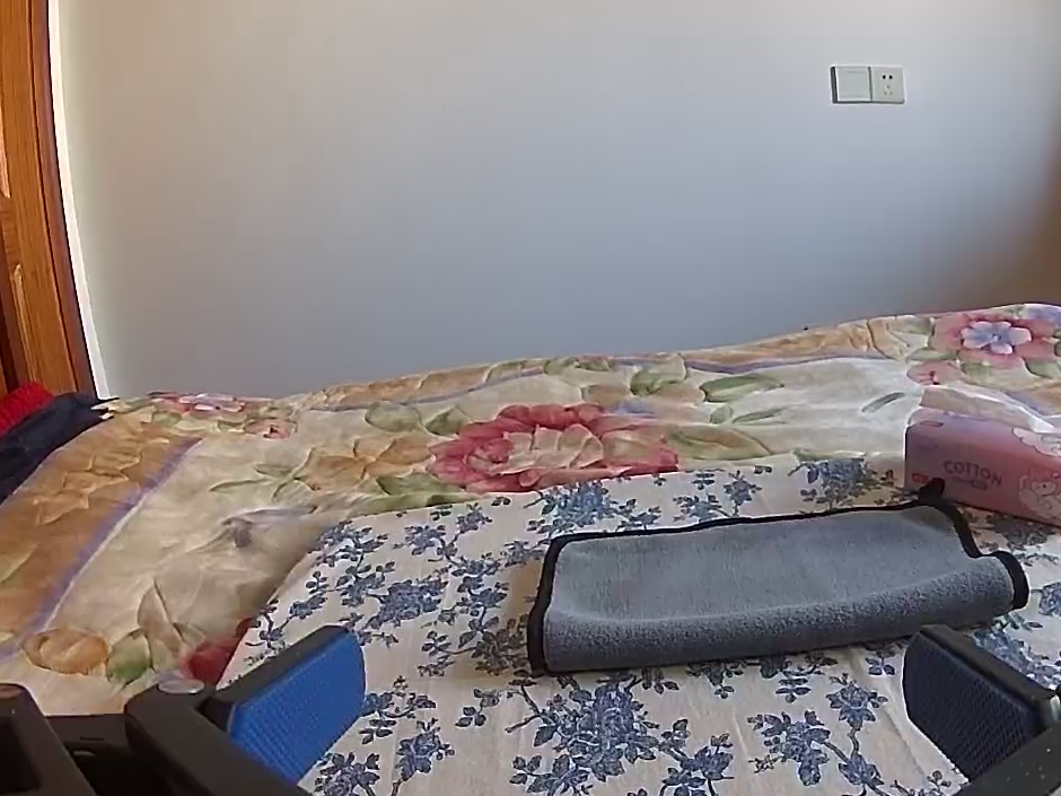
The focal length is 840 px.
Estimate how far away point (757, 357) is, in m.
1.116
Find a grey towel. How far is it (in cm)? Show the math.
Pixel: (809, 582)
Edge pixels: (533, 610), (1013, 558)
Size in pixels = √((1013 − 533)² + (610 − 558)²) = 483 px
Actual size ≈ 29.7 cm
Depth = focal length × actual size ÷ size in pixels = 840 × 29.7 ÷ 483 = 51.7 cm
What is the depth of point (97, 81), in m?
1.600
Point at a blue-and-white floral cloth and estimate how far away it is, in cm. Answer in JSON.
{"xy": [471, 760], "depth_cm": 39.5}
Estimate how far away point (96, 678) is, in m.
0.497
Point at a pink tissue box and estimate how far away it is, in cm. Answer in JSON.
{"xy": [991, 464], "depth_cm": 60.9}
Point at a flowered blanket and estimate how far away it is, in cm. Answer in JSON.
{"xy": [138, 556], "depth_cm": 65.9}
